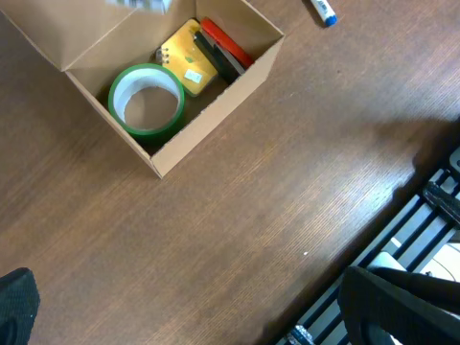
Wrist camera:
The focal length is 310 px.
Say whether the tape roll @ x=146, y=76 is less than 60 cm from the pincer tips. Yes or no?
yes
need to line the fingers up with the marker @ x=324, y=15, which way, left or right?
right
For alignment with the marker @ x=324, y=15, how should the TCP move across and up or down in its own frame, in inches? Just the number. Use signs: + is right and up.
7.0, 3.1
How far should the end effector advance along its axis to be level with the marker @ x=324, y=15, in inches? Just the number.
15.8
